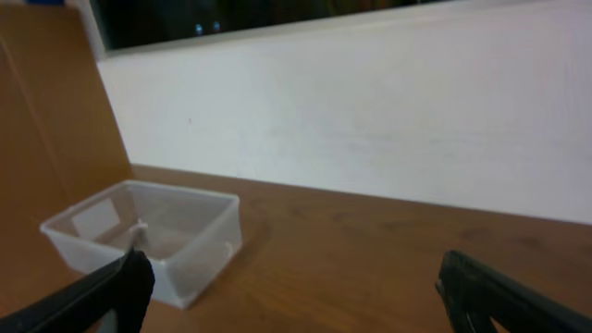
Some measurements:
[request] Please tell me the depth of pixel 579,101 as seen from the camera.
a. 9 in
b. 18 in
c. 2 in
d. 5 in
[reply] b. 18 in
[request] Who is nearer to the camera, pixel 65,121 or pixel 425,244?
a. pixel 425,244
b. pixel 65,121
[reply] a. pixel 425,244
[request] how far away is pixel 558,82 from the camera in this shot
a. 75 in
b. 47 in
c. 29 in
d. 18 in
[reply] d. 18 in
[request] Does pixel 77,176 appear deeper in the image than pixel 257,226?
a. No
b. Yes
[reply] b. Yes
[request] What depth would a depth sensor at the camera report for pixel 566,242?
a. 19 in
b. 12 in
[reply] a. 19 in
[request] how far between pixel 77,176 and pixel 579,101
a. 173 in
b. 47 in
c. 90 in
d. 332 in
[reply] b. 47 in
